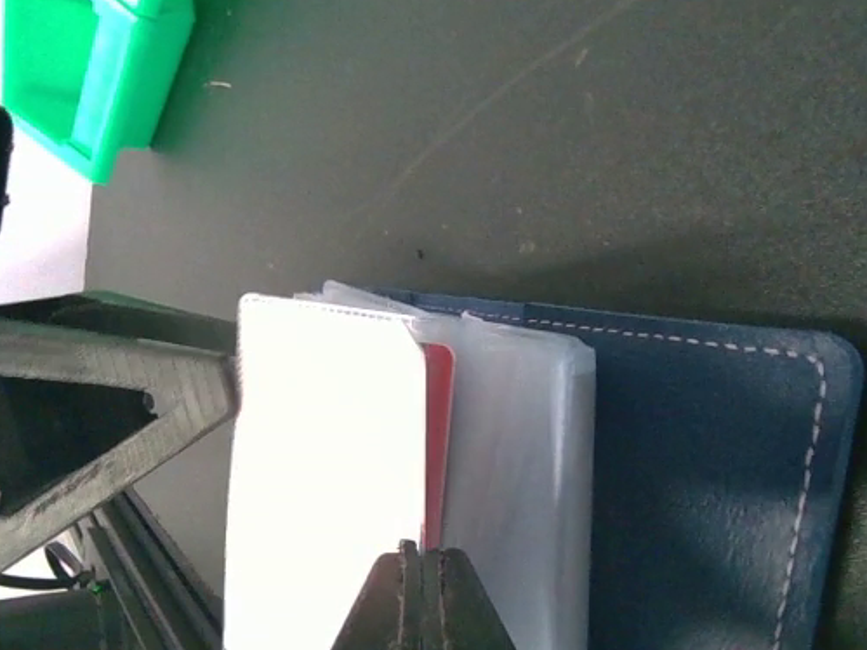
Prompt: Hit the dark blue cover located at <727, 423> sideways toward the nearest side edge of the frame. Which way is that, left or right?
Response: Right.

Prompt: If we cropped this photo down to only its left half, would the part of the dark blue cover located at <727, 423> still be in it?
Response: No.

